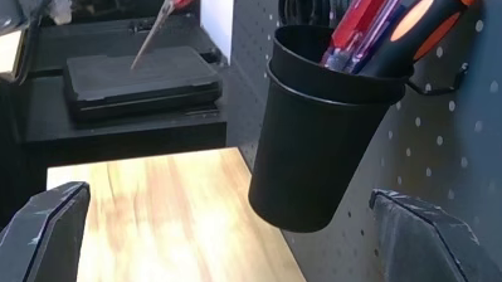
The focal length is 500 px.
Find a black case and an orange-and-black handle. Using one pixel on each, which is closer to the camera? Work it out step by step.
Black case: pixel (141, 83), depth ≈ 106.6 cm
Orange-and-black handle: pixel (432, 18), depth ≈ 25.9 cm
Compare the depths: 25.9 < 106.6
Closer to the camera: orange-and-black handle
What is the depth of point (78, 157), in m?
1.012
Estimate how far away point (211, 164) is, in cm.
73.9
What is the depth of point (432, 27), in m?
0.260
